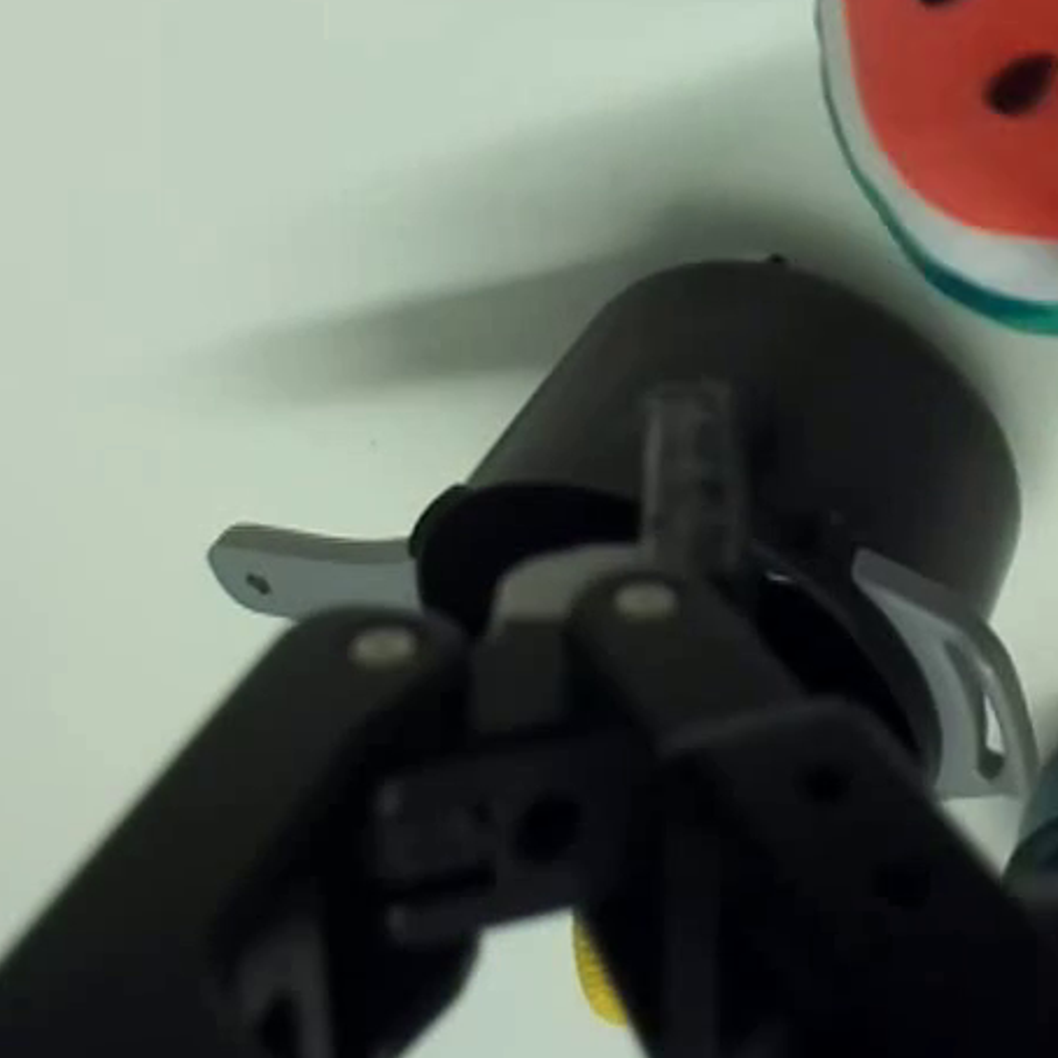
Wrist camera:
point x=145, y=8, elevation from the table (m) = 0.000
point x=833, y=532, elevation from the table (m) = 0.081
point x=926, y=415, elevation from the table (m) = 0.037
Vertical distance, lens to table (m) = 0.302
